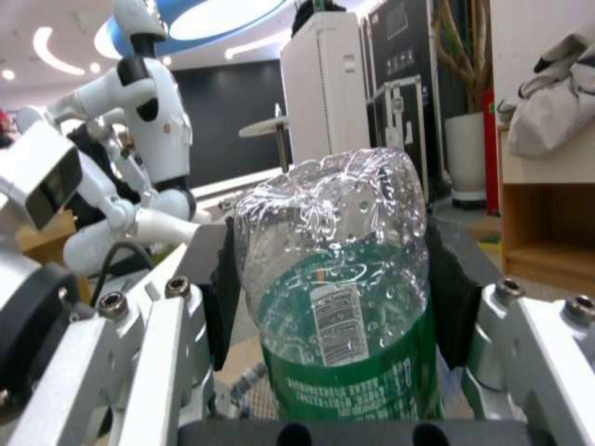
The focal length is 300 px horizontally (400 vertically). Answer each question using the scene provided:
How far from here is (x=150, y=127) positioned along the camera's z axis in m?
1.179

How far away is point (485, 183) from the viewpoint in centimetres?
185.6

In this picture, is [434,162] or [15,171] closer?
[15,171]

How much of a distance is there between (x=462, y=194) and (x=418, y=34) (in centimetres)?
93.4

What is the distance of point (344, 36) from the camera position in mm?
1669

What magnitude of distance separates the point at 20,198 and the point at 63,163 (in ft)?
0.095

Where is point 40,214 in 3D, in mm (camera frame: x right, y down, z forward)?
(-170, -4, 196)

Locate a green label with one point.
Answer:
(334, 279)

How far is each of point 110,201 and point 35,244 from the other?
59.6cm

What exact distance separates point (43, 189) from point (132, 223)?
0.989 metres

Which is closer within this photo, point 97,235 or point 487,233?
point 97,235

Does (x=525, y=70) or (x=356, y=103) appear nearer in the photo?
(x=525, y=70)

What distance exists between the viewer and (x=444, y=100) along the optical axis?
218.0 cm

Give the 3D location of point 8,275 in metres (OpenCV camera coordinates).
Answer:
(-0.154, 0.021, 0.158)

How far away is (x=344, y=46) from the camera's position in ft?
5.500

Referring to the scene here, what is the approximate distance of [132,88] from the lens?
3.447 feet

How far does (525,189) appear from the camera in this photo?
3.705 ft

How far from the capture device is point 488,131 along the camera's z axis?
1779 millimetres
